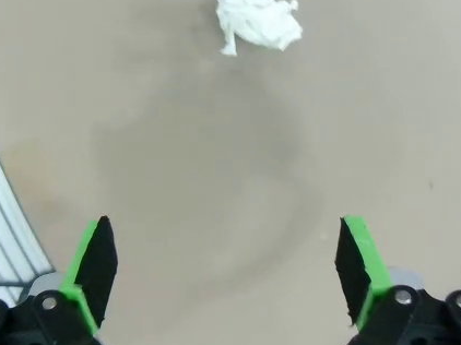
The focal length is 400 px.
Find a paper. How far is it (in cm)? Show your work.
Location: (250, 14)
Opposite edges: (220, 23), (290, 15)
Size in the image = √((290 - 220)² + (23 - 15)²) = 70 px
True size ≈ 5.2 cm
Distance from the camera = focal length · true size / size in the image = 400 · 5.2 / 70 = 29.7 cm
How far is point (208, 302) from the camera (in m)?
0.328
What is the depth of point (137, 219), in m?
0.312
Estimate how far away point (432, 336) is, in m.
0.081
